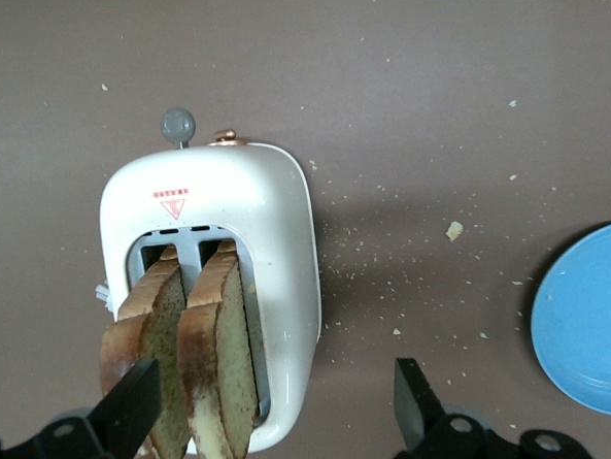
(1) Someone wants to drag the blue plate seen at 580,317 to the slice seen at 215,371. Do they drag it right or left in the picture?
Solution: Left.
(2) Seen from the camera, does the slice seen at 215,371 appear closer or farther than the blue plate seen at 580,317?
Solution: Closer.
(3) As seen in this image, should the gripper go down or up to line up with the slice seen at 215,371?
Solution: Down.
